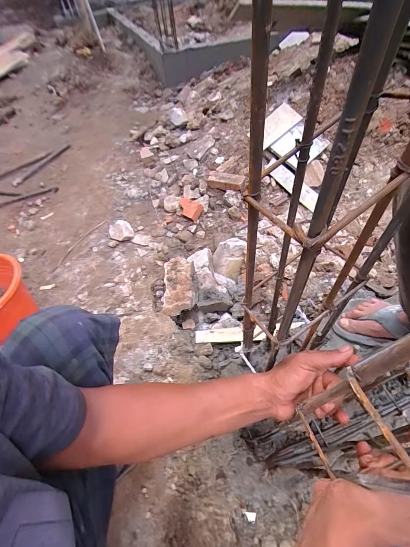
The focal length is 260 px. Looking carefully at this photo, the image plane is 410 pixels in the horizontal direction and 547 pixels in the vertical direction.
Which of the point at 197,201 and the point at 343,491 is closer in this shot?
the point at 343,491

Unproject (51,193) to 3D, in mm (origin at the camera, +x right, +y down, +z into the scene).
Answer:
(-751, -390, 1293)

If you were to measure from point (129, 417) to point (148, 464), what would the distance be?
370 millimetres

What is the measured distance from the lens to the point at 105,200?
123.0 centimetres

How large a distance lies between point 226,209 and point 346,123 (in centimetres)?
104.4

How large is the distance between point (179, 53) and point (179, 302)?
1.691 m

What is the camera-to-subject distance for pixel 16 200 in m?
1.289

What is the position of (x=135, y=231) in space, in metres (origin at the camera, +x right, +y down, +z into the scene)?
(-0.302, -0.182, 1.152)

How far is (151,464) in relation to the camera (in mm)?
603

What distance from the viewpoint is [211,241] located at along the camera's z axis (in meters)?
1.099

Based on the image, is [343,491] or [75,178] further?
[75,178]

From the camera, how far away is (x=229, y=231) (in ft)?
3.644

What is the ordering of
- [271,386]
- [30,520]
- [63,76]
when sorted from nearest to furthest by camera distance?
[30,520] < [271,386] < [63,76]

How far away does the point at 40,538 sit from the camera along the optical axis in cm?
23.4

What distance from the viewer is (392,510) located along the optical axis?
0.742 feet

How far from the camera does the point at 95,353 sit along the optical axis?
36.4 cm

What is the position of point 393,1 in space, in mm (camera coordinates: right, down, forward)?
(63, -91, 89)

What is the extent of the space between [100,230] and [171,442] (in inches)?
39.44

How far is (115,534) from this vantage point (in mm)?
526

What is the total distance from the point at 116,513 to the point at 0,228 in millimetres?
1190

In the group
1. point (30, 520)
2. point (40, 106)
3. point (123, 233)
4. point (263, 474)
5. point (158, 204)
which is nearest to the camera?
point (30, 520)

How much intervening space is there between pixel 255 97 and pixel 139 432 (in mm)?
367
